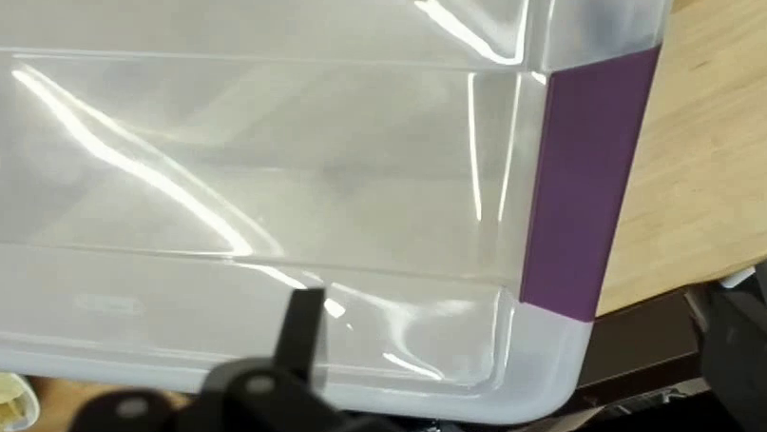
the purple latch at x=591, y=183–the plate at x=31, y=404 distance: 61.0 cm
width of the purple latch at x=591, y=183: 3.0 cm
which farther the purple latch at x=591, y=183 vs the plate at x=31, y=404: the plate
